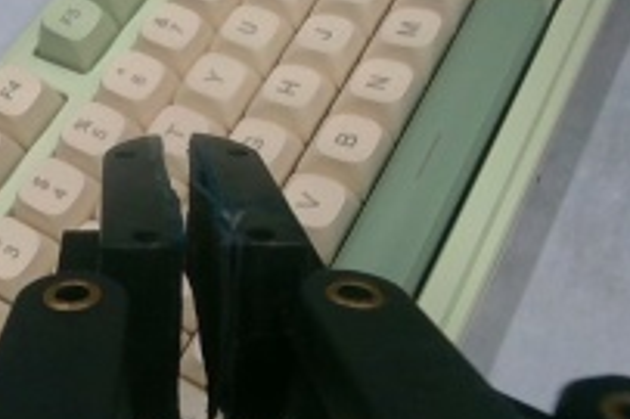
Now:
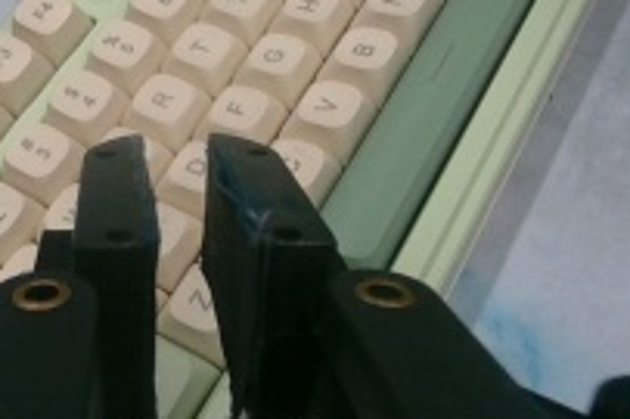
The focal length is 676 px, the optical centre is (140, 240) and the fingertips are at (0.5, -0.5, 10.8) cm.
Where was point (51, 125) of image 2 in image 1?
[19, 220]
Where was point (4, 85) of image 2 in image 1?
out of view
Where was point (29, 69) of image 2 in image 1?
out of view
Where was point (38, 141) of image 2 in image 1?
[6, 237]
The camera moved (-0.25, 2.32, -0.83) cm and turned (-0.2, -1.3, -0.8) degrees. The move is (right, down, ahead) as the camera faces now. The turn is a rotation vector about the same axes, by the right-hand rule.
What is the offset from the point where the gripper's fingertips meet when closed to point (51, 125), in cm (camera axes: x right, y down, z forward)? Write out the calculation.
In image 1: (19, 220)
Lens distortion: small
With the camera's turn undone = (19, 220) rotated by (0.2, 1.3, 0.8) degrees = (35, 216)
Shift in y = 216 - 125 = 91 px
Pixels from centre = 216 - 240 = -24 px
Depth = (focal length * move down - pixels from centre * move ahead) / shift = (676 * 2.32 - (-24) * (-0.83)) / 91 = (1568.32 - 19.92) / 91 = 1548.4 / 91 = 17.0 cm
Right of the camera = (x - centre x) * depth / focal length = (51 - 140) * 17.0 / 676 = -2.2 cm
Down from the camera = (y - centre y) * depth / focal length = (125 - 240) * 17.0 / 676 = -2.9 cm
Offset = (right, down, depth) - fingertips = (-2.2, -2.9, 17.0) - (0.5, -0.5, 10.8) = (-2.7, -2.4, 6.2) cm
Between the fingers? no
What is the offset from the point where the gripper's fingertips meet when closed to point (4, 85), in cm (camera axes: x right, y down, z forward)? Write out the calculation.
In image 1: out of view, so can't triangulate
Estimated depth ~ 17.9 cm
Right of the camera = (x - centre x) * depth / focal length = (4 - 140) * 17.9 / 676 = -3.6 cm
Down from the camera = (y - centre y) * depth / focal length = (85 - 240) * 17.9 / 676 = -4.1 cm
Offset = (right, down, depth) - fingertips = (-3.6, -4.1, 17.9) - (0.5, -0.5, 10.8) = (-4.1, -3.6, 7.1) cm
Between the fingers? no
